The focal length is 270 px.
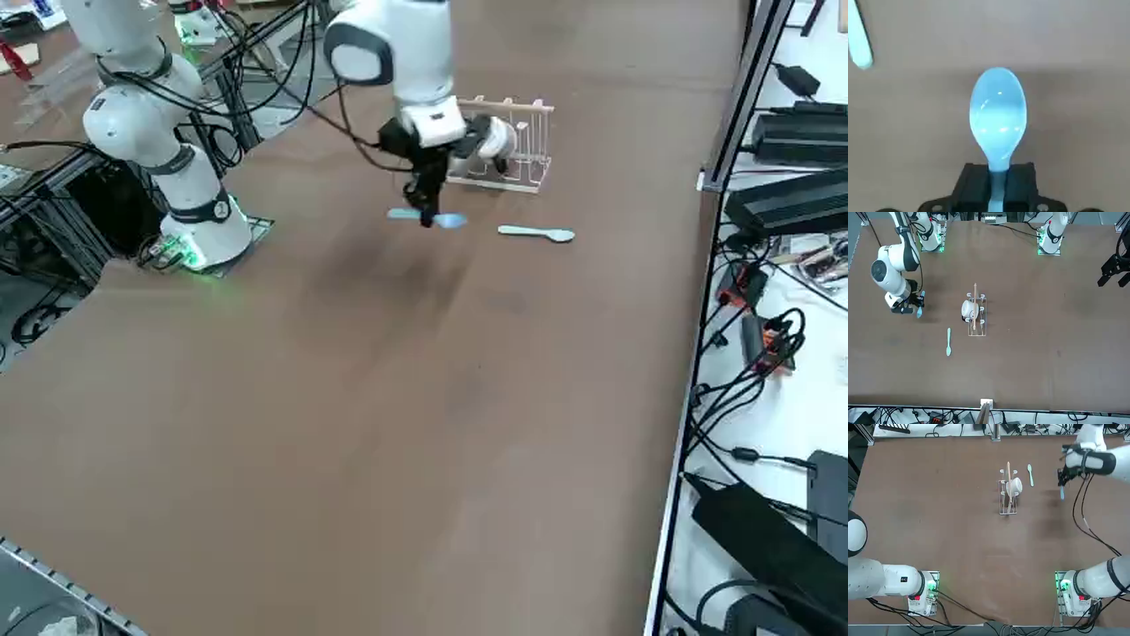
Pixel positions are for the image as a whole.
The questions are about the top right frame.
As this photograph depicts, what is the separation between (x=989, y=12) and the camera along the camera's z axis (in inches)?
11.13

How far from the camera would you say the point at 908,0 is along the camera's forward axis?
28.9 centimetres

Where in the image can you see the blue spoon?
[998, 114]

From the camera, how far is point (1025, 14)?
0.916 feet

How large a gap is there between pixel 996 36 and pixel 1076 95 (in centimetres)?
11.0

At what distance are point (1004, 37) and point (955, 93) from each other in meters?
0.08

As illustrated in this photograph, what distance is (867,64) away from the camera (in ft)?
1.02

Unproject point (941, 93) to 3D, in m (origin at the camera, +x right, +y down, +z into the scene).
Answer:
(-0.053, -0.014, 0.312)

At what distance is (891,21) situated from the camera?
0.973 feet

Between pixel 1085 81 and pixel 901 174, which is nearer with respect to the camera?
pixel 1085 81

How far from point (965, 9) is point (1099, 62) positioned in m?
0.16

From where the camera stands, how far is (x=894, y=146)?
1.099ft

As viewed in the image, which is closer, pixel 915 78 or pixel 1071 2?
pixel 1071 2

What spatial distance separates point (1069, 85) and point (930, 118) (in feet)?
0.53

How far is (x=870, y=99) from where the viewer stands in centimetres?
32.3

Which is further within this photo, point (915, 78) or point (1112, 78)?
point (915, 78)

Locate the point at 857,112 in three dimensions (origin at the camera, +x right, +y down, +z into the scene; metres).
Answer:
(-0.152, 0.006, 0.328)

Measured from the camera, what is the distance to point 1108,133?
0.995 feet
